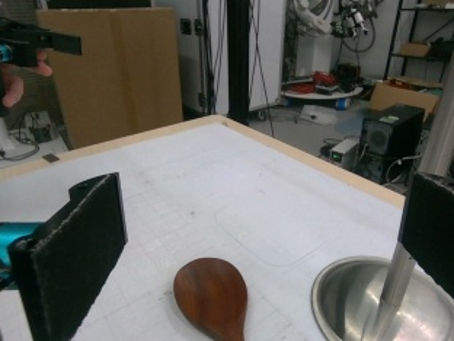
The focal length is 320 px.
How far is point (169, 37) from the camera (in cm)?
194.9
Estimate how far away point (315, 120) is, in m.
2.714
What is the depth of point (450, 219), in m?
0.076
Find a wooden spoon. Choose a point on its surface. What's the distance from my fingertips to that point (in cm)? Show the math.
Where the fingertips would meet: at (253, 192), depth: about 11.2 cm
Wooden spoon: at (210, 290), depth: about 32.0 cm
Forward = object depth - fingertip depth = 32.0 - 11.2 = 20.8 cm
Right of the fingertips: about -2.7 cm
Down from the fingertips: about 11.1 cm
Total distance = sqrt(forward^2 + right^2 + down^2) = sqrt(20.8^2 + (-2.7)^2 + 11.1^2) = 23.7 cm
